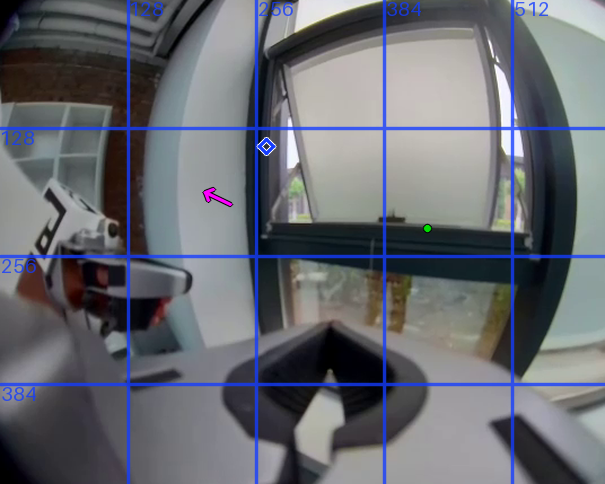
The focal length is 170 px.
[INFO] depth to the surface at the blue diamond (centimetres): 58.5
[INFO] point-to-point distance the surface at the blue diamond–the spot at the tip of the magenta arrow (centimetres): 26.9
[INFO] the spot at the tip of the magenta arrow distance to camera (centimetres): 50.8
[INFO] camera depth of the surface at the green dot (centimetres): 32.9
